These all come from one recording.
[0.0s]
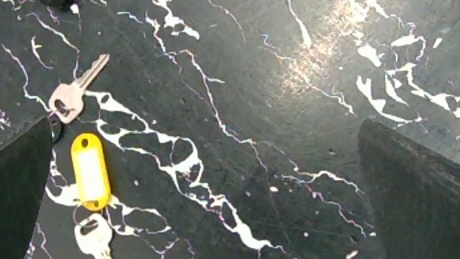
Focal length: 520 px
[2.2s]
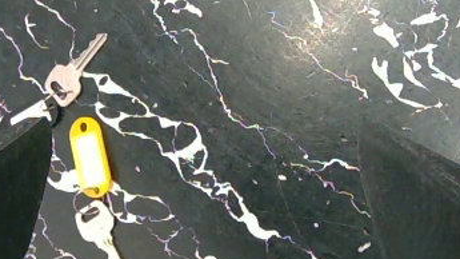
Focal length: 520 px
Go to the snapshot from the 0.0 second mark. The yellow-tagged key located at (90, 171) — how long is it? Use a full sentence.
Along its longest axis, the yellow-tagged key located at (90, 171) measures 51mm.
